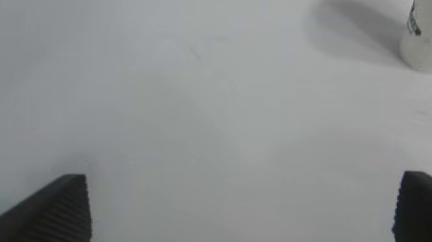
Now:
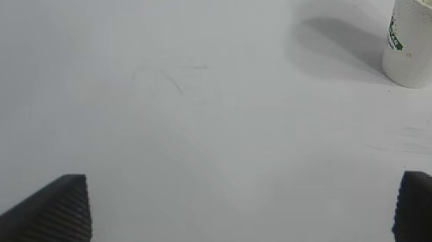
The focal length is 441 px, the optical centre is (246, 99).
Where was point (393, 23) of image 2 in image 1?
[413, 9]
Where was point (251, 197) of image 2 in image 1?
[264, 169]
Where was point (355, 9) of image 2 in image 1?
out of view
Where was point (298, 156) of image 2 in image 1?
[311, 133]
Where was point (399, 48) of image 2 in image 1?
[418, 34]
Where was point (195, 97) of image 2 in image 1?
[215, 71]
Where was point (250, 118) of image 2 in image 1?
[267, 94]
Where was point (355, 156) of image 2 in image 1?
[366, 137]
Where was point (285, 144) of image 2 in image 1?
[300, 121]
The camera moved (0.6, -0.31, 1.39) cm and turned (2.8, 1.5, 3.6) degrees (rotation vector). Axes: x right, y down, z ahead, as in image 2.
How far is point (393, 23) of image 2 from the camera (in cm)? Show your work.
In image 1: (413, 9)
Lens distortion: small
Without the rotation = (413, 9) rotated by (-2.8, -1.5, -3.6) degrees = (393, 22)
Shift in y = 22 - 23 = -1 px, too small to triangulate
Depth ~ 41.7 cm
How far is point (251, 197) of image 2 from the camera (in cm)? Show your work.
In image 1: (264, 169)
Lens distortion: small
Without the rotation = (264, 169) rotated by (-2.8, -1.5, -3.6) degrees = (258, 190)
Shift in x = 258 - 251 = 7 px, too small to triangulate
Depth ~ 38.9 cm
